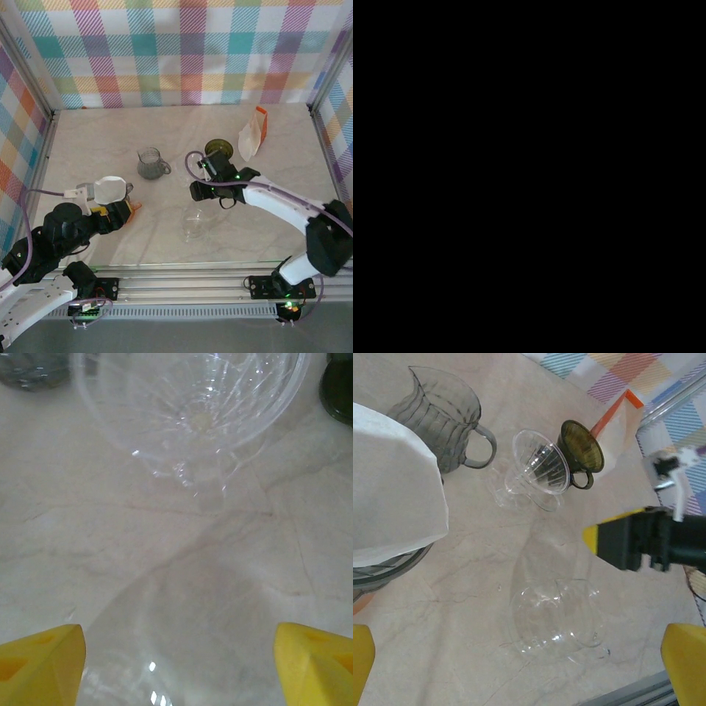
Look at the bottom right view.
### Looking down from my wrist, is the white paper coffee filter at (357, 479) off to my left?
yes

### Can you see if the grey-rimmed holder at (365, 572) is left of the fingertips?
yes

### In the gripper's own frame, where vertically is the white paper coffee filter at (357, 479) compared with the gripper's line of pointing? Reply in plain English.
Go 2.4 centimetres up.

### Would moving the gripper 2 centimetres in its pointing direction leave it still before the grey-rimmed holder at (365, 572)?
yes

